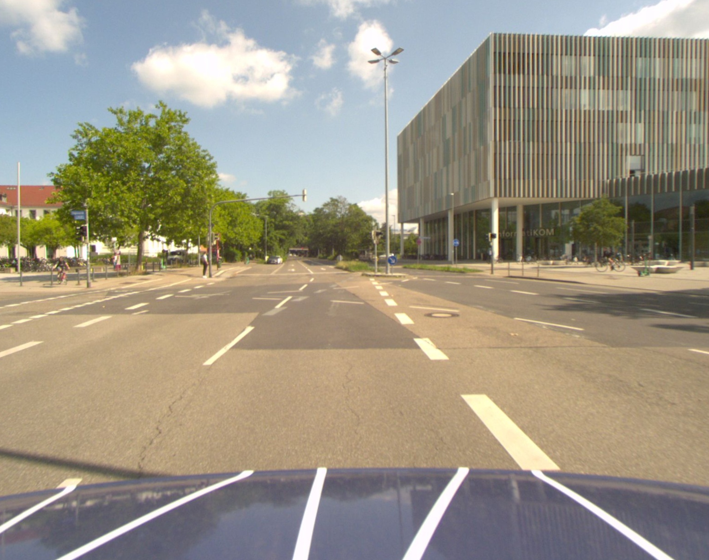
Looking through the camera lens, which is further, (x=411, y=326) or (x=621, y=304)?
(x=621, y=304)

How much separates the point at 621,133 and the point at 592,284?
137ft

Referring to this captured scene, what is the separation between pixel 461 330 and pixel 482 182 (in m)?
49.4

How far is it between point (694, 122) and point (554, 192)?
66.0 ft

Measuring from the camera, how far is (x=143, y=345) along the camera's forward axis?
7678mm

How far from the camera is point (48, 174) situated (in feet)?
85.6

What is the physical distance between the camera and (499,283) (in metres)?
22.7

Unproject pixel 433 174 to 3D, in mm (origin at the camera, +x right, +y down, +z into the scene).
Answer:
(13059, -18168, 72131)

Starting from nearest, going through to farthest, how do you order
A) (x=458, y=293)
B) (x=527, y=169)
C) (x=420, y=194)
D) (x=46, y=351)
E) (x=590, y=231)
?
(x=46, y=351), (x=458, y=293), (x=590, y=231), (x=527, y=169), (x=420, y=194)

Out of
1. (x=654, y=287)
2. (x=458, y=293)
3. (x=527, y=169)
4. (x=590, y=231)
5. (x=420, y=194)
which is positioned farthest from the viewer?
(x=420, y=194)

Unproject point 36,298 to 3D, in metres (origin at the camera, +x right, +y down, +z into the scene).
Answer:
(-13.16, 0.76, 16.25)

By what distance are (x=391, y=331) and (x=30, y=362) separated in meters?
6.44

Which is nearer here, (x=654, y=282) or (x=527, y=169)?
(x=654, y=282)

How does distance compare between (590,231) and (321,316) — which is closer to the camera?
(321,316)

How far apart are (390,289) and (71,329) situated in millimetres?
11776

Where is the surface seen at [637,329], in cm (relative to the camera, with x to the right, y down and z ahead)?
(565, 99, 902)

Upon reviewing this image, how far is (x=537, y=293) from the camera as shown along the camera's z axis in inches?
677

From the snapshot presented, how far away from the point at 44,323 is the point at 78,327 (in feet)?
4.15

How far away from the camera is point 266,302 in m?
14.0

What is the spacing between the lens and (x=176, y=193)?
84.3 ft

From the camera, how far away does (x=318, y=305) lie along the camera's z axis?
1372cm

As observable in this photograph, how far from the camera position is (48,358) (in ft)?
22.7

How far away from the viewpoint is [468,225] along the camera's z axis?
6973cm
